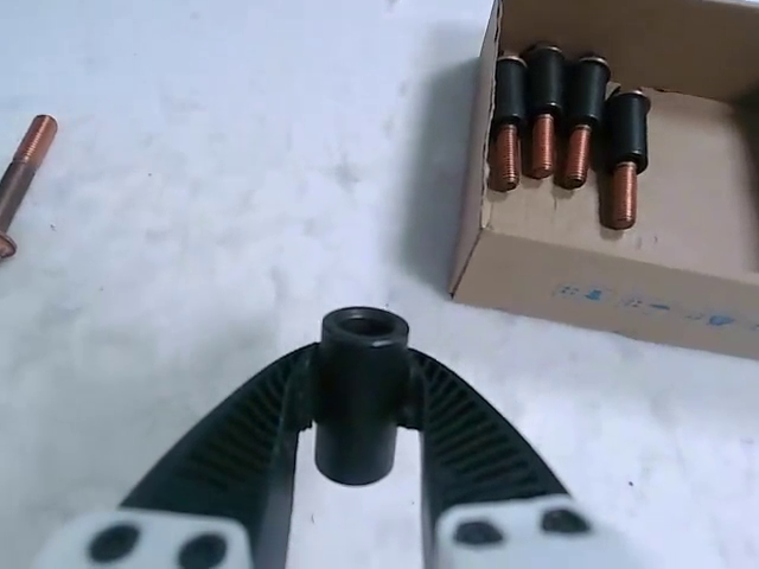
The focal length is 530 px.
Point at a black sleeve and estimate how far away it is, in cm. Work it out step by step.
Position in the image: (358, 404)
Opposite edges: (366, 307), (366, 484)
Size in the image = 484 − 307 = 177 px
True size ≈ 4.2 cm
Distance from the camera = focal length × true size ÷ size in the image = 530 × 4.2 ÷ 177 = 12.6 cm
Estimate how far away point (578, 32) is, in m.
0.249
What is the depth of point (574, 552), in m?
0.074
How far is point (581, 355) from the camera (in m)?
0.203
